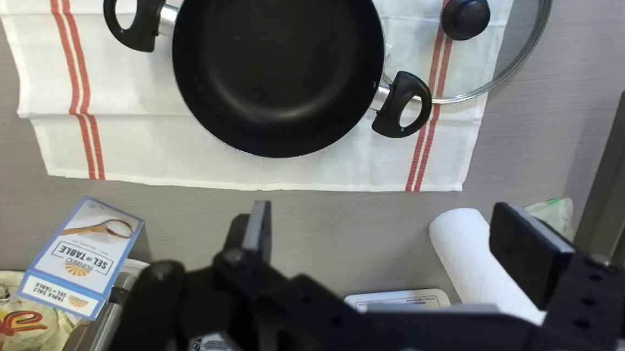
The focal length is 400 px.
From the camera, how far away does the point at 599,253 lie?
0.70m

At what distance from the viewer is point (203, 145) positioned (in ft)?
2.00

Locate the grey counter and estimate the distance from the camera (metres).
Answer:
(526,149), 0.656 metres

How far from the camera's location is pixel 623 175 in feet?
2.07

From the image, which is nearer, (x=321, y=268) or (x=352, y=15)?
(x=352, y=15)

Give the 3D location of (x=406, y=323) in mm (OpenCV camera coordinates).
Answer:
(21, 34, 92)

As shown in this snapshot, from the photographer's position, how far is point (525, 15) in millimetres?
551

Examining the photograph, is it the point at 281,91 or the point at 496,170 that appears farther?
the point at 496,170

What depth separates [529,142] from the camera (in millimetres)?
650

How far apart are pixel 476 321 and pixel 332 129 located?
45.8 centimetres

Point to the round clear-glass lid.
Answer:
(466, 15)

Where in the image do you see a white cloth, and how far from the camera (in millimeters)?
(226, 173), 639 millimeters

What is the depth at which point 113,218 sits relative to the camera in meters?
0.64

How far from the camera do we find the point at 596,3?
55.1 cm

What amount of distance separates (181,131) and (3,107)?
0.797ft

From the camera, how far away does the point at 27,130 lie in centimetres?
57.3

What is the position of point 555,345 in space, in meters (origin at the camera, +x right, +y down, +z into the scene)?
(0.046, 0.032, 0.077)

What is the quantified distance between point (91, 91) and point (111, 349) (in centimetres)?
55.5

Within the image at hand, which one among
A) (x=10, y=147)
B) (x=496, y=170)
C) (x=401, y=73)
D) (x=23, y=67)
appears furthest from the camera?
(x=496, y=170)

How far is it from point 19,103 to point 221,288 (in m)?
0.59
